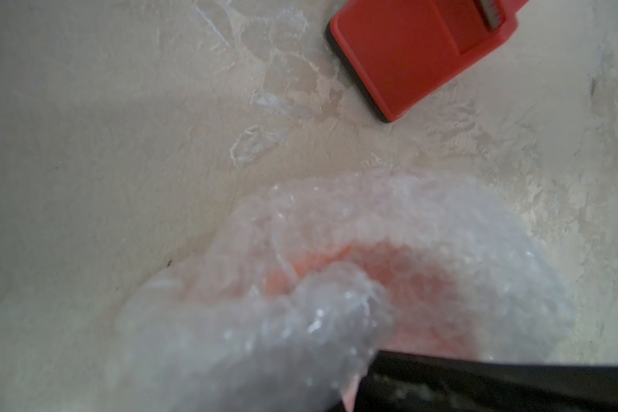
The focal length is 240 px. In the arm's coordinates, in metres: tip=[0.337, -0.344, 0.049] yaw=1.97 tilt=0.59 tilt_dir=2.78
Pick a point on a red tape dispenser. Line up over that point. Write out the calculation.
Red tape dispenser: at (404, 45)
Where the gripper would land: (287, 305)
Offset right in the picture ~ 0.052 m
Offset up in the picture ~ 0.123 m
Picture right, in the arm's axes = (cos(yaw), sin(yaw)) = (cos(1.97), sin(1.97)) = (-0.389, 0.921)
Picture up, in the arm's axes = (-sin(yaw), cos(yaw)) = (-0.921, -0.389)
Move = offset right * picture right + offset up * picture up = 0.052 * (-0.389, 0.921) + 0.123 * (-0.921, -0.389) = (-0.134, 0.000) m
New position = tip + move = (0.337, -0.344) + (-0.134, 0.000) = (0.203, -0.344) m
Length of the move = sqrt((-0.134)**2 + 0.000**2) = 0.134 m
Lined up already (within 0.02 m)? 0.134 >= 0.02, so no
